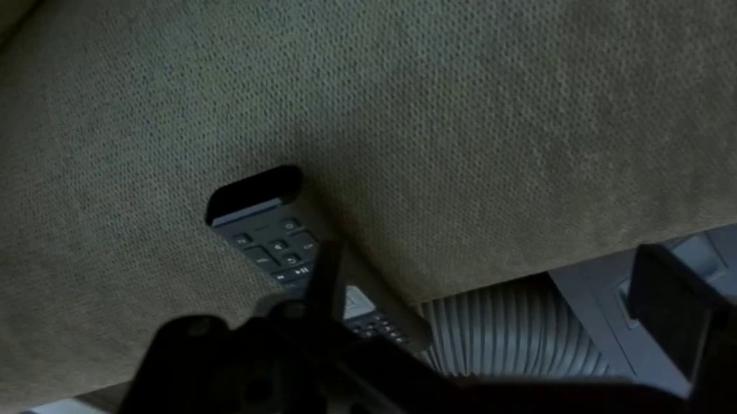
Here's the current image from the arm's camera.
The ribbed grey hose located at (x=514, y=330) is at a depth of 57 cm.
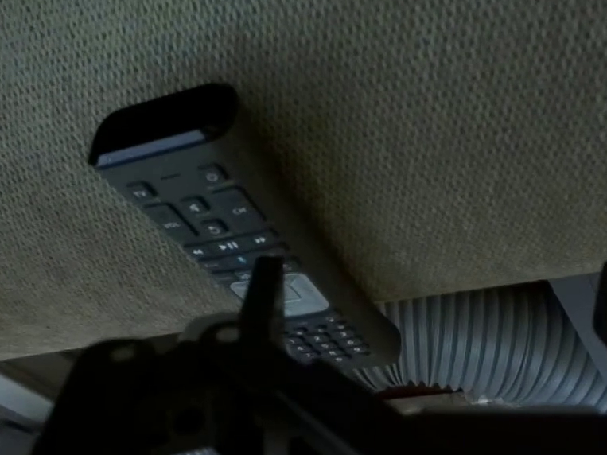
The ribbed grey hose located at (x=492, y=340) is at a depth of 50 cm.
